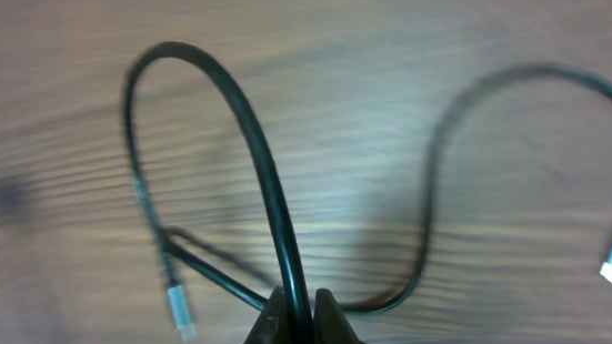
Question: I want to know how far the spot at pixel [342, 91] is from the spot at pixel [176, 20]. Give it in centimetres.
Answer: 13.3 centimeters.

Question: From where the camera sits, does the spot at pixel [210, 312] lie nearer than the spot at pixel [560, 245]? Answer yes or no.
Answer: No.

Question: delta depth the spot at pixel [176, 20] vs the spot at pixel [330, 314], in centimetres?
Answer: 18.4 centimeters.

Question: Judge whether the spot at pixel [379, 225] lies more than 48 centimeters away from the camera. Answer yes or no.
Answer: No.

